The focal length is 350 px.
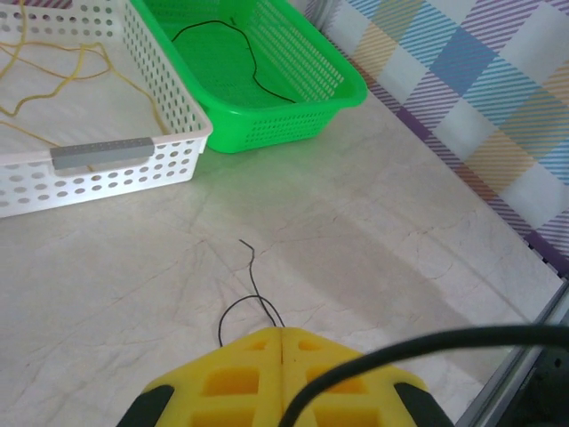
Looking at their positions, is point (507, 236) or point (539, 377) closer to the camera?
point (539, 377)

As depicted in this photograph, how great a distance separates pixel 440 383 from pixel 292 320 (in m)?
0.168

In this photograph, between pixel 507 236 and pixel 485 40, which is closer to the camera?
pixel 507 236

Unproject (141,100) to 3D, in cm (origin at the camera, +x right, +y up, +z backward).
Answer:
(-17.9, 14.8, -45.2)

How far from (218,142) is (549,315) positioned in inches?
19.80

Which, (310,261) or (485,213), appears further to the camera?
(485,213)

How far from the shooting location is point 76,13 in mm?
451

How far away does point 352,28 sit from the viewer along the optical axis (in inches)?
30.87

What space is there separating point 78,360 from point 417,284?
36.3 cm

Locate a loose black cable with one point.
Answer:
(252, 271)

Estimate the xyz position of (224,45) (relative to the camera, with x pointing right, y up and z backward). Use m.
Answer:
(-0.096, 0.295, -0.608)

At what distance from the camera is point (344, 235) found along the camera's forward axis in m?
0.437

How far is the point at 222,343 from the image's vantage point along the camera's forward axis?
1.008 ft

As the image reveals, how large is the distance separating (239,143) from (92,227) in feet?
0.625

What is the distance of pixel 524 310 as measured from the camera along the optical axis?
465mm

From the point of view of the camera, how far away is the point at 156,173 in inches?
14.18

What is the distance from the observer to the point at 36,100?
396 millimetres

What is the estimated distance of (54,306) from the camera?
0.919ft
